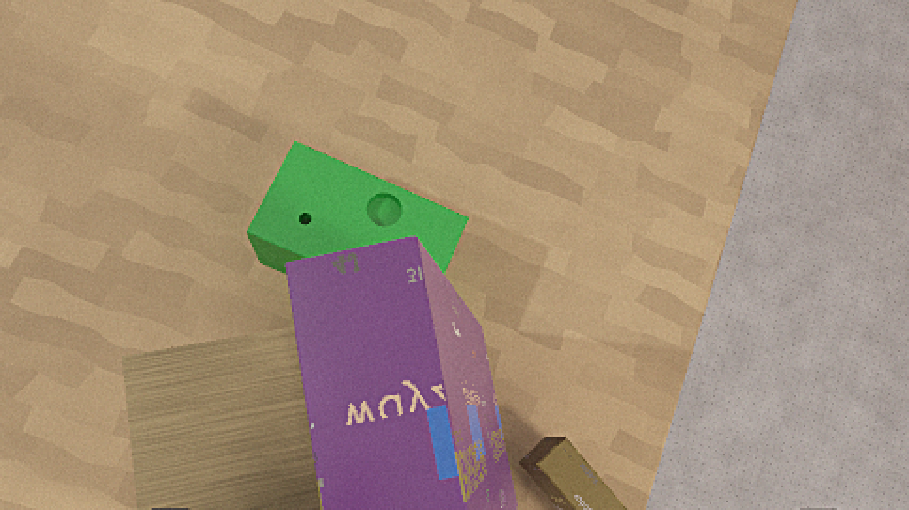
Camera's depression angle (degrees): 74
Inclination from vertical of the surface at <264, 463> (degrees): 90
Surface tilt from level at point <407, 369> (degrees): 14
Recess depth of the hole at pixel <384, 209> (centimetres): 0.7
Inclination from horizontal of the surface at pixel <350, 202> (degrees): 0
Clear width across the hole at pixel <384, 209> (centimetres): 1.6
